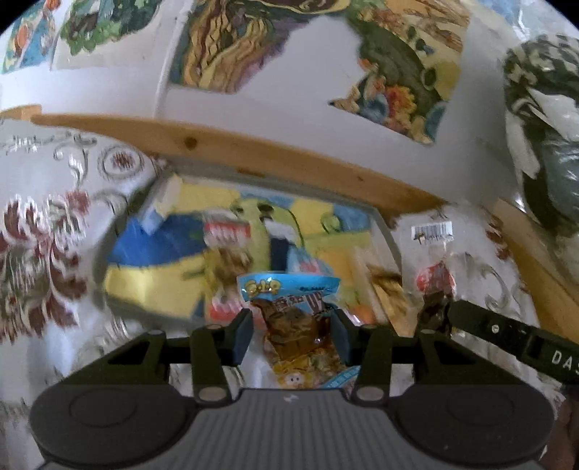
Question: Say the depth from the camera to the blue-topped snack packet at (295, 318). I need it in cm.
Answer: 15.0 cm

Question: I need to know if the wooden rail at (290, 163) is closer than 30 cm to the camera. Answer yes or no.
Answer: no

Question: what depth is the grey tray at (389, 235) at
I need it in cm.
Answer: 40.6 cm

